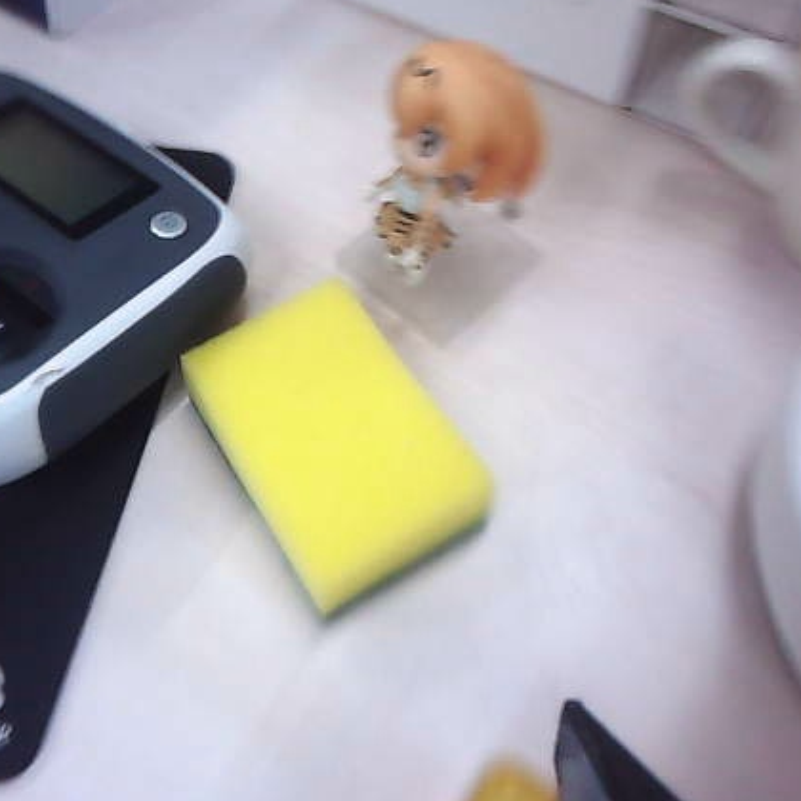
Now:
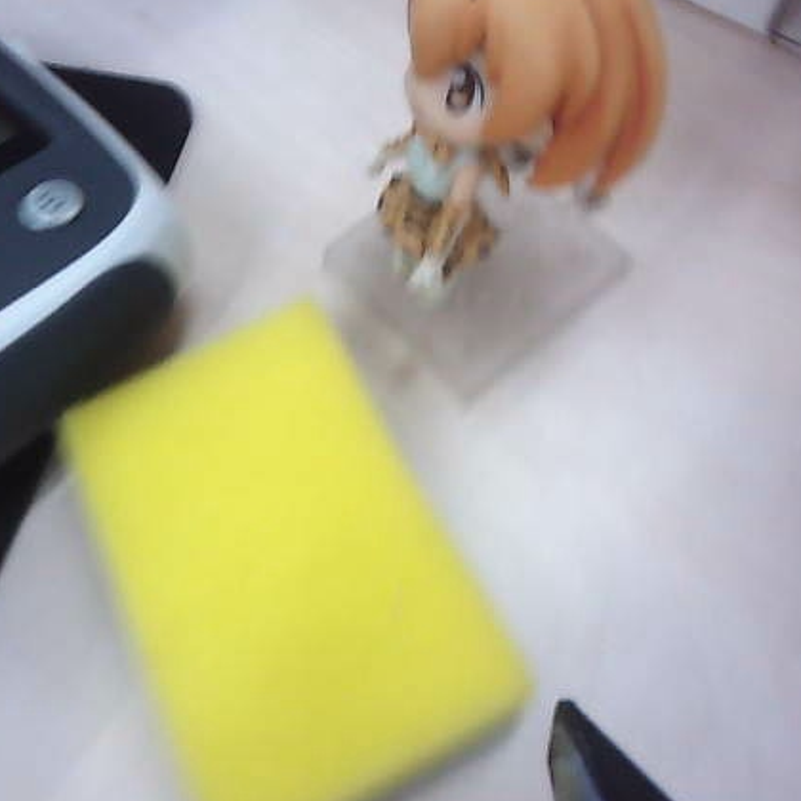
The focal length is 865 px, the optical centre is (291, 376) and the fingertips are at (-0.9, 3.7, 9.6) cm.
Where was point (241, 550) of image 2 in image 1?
[312, 424]
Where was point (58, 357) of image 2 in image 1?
[180, 318]
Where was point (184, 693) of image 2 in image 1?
[285, 505]
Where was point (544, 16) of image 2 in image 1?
[475, 100]
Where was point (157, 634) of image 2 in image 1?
[264, 474]
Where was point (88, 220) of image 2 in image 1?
[192, 234]
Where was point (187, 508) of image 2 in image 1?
[274, 402]
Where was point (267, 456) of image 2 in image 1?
[322, 369]
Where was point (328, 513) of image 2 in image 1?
[365, 399]
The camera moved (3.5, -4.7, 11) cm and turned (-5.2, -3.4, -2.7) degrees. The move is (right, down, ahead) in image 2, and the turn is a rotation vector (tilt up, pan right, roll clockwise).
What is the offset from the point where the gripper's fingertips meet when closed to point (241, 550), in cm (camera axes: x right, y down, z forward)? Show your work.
Same point in image 1: (312, 424)
Lens distortion: small
Corrected for the turn = (312, 424) rotated by (5.2, 3.4, 2.7) degrees = (363, 348)
Disparity in y = 348 - 550 = -202 px
Pixels from centre = 348 - 376 = -28 px
Depth = (focal length · move down - pixels from centre · move ahead) / disparity = (865 · (-4.7) - (-28) · 11) / (-202) = (-4065.5 - (-308)) / (-202) = -3757.5 / (-202) = 18.6 cm
Right of the camera = (x - centre x) · depth / focal length = (241 - 291) · 18.6 / 865 = -1.1 cm
Down from the camera = (y - centre y) · depth / focal length = (550 - 376) · 18.6 / 865 = 3.7 cm
Offset = (right, down, depth) - fingertips = (-1.1, 3.7, 18.6) - (-0.9, 3.7, 9.6) = (-0.2, 0.0, 9.0) cm
Would the fingertips close on that exact spot? no
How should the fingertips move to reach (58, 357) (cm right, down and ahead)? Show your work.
Same point in image 1: (180, 318)
Lens distortion: small
Corrected for the turn = (180, 318) rotated by (5.2, 3.4, 2.7) degrees = (236, 235)
Disparity in x = 236 - 58 = 178 px
Pixels from centre = 236 - 291 = -55 px
Depth = (focal length · move right - pixels from centre · move ahead) / disparity = (865 · 3.5 - (-55) · 11) / 178 = (3027.5 - (-605)) / 178 = 3632.5 / 178 = 20.4 cm
Right of the camera = (x - centre x) · depth / focal length = (58 - 291) · 20.4 / 865 = -5.5 cm
Down from the camera = (y - centre y) · depth / focal length = (357 - 376) · 20.4 / 865 = -0.4 cm
Offset = (right, down, depth) - fingertips = (-5.5, -0.4, 20.4) - (-0.9, 3.7, 9.6) = (-4.6, -4.1, 10.8) cm
Would the fingertips close on that exact spot? no
